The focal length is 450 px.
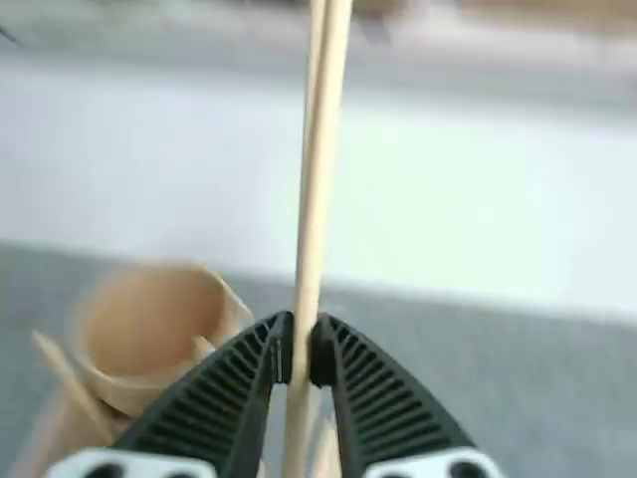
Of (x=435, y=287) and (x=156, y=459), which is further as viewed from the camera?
(x=435, y=287)

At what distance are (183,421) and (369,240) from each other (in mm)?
393

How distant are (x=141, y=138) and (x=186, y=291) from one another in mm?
248

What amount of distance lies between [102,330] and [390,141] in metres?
0.280

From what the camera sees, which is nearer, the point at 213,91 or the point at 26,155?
the point at 213,91

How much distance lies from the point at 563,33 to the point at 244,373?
38.0 cm

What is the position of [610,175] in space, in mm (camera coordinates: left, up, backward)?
(-249, 57, -401)

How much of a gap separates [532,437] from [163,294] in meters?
0.319

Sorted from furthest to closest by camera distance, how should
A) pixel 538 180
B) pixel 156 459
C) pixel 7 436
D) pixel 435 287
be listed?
1. pixel 435 287
2. pixel 538 180
3. pixel 7 436
4. pixel 156 459

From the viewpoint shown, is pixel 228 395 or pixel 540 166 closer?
pixel 228 395

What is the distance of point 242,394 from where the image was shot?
9.2 centimetres

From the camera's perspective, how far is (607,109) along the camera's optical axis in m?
0.369

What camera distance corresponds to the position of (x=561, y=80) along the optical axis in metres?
0.346

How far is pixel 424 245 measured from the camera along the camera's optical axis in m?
0.465

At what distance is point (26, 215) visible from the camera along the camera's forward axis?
0.506 metres

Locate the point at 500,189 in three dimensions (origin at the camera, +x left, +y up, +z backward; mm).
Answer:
(-158, 46, -420)

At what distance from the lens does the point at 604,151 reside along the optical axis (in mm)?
389

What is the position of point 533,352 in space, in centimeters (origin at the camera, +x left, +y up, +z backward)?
(-20.3, -11.3, -45.1)

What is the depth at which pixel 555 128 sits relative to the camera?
0.382 metres

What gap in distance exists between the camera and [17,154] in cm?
46.2

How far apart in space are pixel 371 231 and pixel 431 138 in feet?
0.371

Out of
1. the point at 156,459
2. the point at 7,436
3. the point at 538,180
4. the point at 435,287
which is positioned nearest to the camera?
the point at 156,459

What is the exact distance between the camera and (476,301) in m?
0.497
